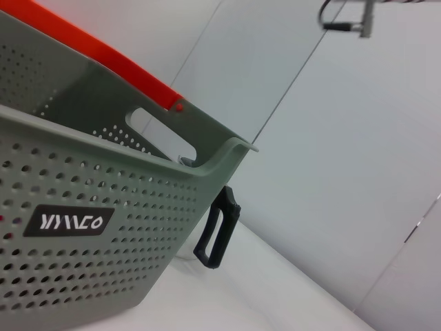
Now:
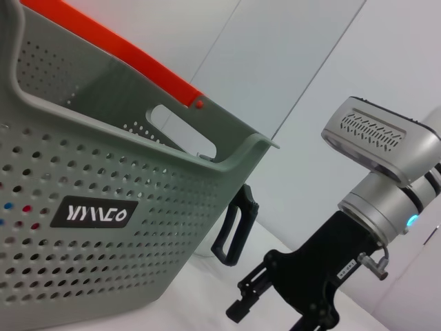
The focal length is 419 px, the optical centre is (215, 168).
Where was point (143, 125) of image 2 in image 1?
[123, 128]
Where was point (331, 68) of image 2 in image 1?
[312, 69]
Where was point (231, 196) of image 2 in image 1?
[211, 200]
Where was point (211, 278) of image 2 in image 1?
[194, 281]
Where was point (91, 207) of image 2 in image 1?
[66, 216]
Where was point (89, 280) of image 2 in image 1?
[66, 288]
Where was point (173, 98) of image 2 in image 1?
[152, 101]
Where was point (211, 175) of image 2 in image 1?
[190, 180]
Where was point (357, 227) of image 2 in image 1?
moved
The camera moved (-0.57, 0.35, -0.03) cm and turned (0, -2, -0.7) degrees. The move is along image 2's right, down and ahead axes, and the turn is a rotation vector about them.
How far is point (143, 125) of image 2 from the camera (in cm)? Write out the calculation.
Same point in image 1: (123, 128)
Lens distortion: small
With the camera's turn undone = (123, 128) rotated by (0, 2, 0.7) degrees = (139, 127)
Disparity in x = 139 - 143 = -4 px, too small to triangulate
Estimated depth: about 49.1 cm
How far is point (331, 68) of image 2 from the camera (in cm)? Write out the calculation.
Same point in image 1: (312, 69)
Lens distortion: small
With the camera's turn undone = (312, 69) rotated by (0, 2, 0.7) degrees = (329, 69)
Disparity in x = 329 - 331 = -2 px, too small to triangulate
Estimated depth: about 93.1 cm
